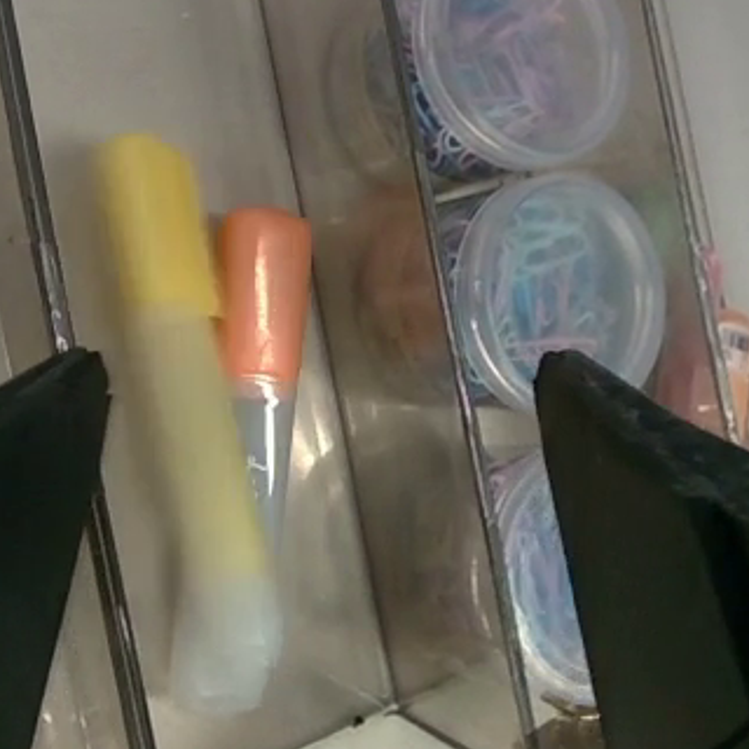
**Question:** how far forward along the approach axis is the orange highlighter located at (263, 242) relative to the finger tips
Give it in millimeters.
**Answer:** approximately 62 mm

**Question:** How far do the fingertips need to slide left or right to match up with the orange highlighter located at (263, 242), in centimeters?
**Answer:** 1.6 cm left

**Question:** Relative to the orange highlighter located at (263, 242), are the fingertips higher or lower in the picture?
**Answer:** lower

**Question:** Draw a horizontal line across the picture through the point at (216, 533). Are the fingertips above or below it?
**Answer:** above

